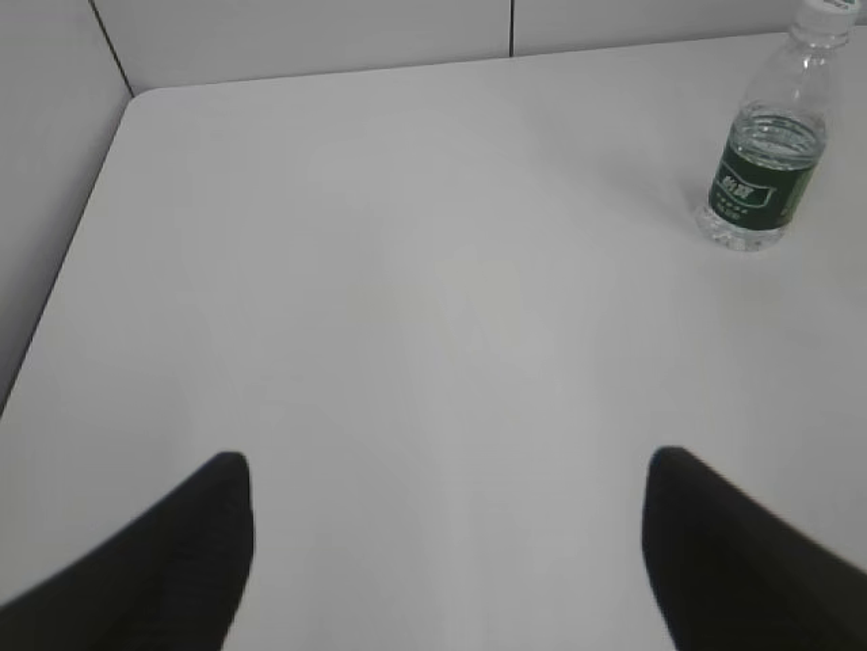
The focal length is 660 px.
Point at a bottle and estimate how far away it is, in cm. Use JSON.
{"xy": [778, 136], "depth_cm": 43.2}
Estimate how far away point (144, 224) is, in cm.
56.2
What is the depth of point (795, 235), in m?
0.51
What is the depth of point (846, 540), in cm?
35.5
